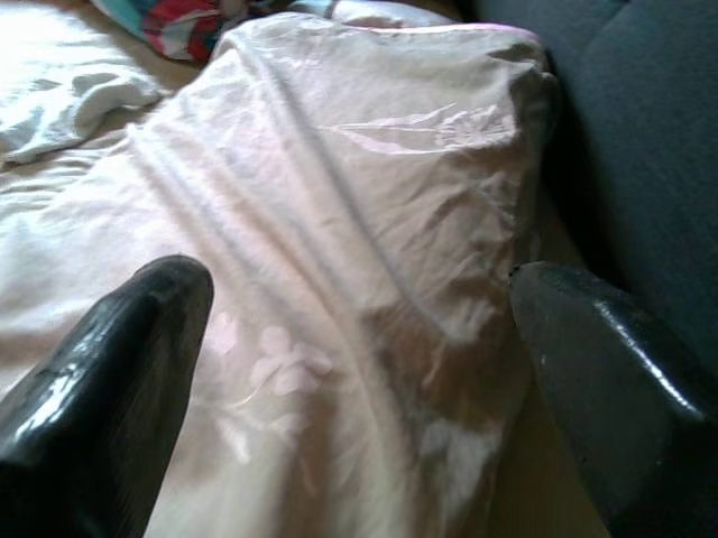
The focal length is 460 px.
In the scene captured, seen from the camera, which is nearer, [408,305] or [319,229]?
[408,305]

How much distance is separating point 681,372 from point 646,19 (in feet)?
1.24

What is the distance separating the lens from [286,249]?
26.5 cm

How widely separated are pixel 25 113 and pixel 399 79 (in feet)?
1.60

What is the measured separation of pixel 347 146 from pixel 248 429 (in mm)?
220

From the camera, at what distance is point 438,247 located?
263 millimetres

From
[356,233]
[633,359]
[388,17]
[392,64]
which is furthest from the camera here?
[388,17]

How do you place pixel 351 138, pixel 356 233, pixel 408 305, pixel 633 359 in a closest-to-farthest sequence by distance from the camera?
pixel 633 359
pixel 408 305
pixel 356 233
pixel 351 138

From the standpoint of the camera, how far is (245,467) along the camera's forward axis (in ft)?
0.60

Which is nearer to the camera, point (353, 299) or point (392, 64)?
point (353, 299)

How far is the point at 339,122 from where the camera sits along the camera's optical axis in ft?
1.19

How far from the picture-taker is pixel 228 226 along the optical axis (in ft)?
0.95

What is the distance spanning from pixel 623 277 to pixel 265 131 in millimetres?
319

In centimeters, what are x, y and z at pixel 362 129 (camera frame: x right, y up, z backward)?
(0.6, 10.8, -35.3)

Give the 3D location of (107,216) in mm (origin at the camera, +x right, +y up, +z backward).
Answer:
(-173, 34, -314)

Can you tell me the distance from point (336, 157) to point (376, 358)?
17.7 centimetres

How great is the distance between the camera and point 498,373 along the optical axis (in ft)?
0.82

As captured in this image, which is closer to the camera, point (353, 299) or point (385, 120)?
point (353, 299)

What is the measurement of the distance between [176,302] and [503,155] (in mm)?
288

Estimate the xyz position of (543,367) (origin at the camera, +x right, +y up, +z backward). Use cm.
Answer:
(3.8, -2.0, -9.0)

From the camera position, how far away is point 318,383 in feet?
0.65

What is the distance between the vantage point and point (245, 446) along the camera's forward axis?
191mm

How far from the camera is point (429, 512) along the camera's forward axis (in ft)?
0.56
